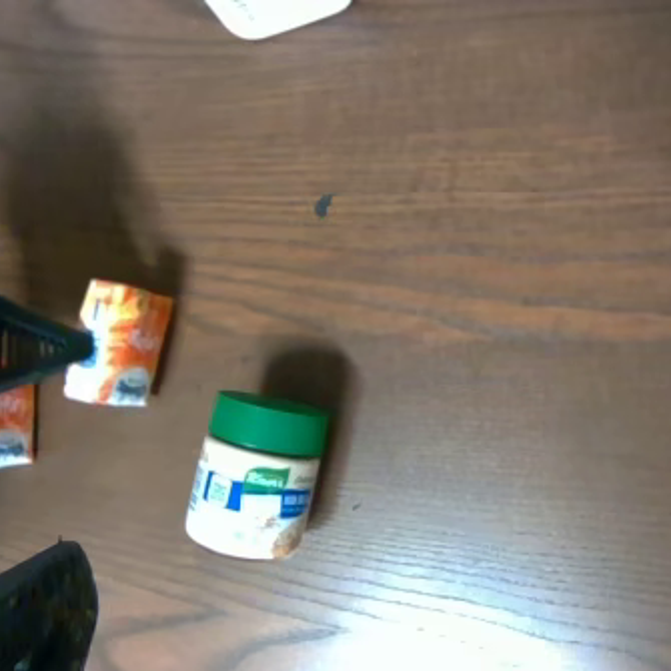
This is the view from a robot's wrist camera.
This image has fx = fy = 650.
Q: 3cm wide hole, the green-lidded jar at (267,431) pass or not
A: No.
